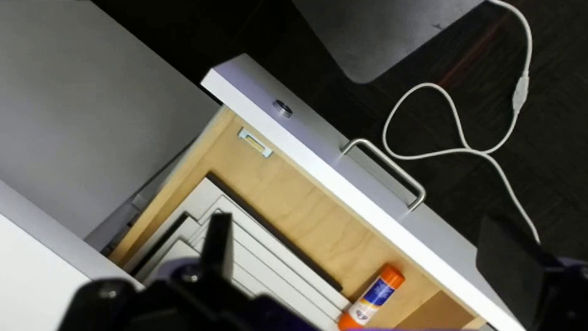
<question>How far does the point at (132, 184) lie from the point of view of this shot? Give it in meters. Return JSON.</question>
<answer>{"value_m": 0.65}</answer>
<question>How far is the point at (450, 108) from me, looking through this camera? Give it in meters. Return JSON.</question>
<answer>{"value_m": 1.16}</answer>
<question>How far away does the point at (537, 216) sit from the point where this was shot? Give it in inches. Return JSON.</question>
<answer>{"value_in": 49}</answer>
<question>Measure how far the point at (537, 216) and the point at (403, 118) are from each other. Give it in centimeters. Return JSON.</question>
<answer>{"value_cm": 45}</answer>
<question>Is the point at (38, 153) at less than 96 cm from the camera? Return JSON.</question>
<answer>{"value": true}</answer>
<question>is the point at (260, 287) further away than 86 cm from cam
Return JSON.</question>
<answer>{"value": false}</answer>
